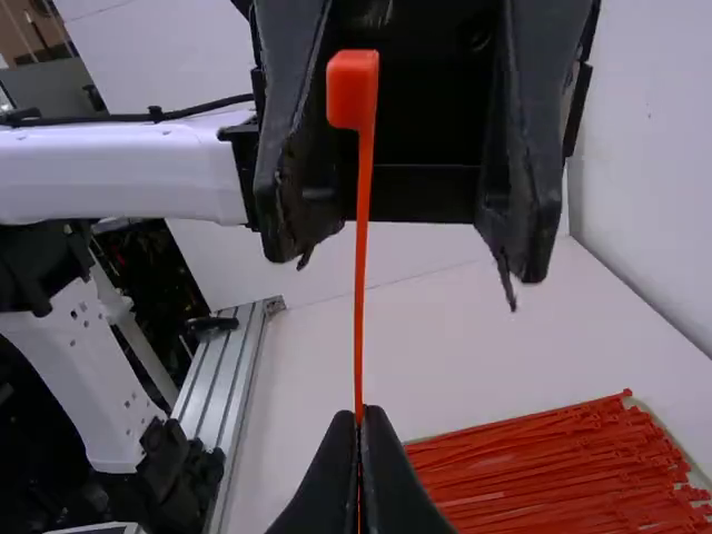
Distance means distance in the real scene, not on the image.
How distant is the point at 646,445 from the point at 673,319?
0.864 feet

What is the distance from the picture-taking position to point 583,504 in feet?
1.501

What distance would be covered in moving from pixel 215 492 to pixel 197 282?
1.483ft

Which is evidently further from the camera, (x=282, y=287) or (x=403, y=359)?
(x=282, y=287)

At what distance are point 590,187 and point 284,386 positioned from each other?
2.201ft

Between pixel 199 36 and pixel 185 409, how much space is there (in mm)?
594

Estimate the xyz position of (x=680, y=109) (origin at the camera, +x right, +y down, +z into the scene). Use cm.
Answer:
(41.0, -20.7, 54.9)

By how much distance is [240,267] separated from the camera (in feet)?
2.915

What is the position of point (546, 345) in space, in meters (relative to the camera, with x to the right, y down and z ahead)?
(0.290, 0.112, 0.665)

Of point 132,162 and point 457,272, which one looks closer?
point 132,162

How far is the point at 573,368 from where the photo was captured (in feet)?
2.021

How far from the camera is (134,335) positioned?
116.9cm

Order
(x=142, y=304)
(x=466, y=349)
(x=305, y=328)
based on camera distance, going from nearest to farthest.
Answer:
(x=466, y=349), (x=305, y=328), (x=142, y=304)

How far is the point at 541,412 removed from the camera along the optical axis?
56.4 centimetres

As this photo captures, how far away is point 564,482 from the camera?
482mm

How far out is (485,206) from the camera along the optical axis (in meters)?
0.116

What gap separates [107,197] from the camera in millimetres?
256

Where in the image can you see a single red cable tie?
[363, 233]
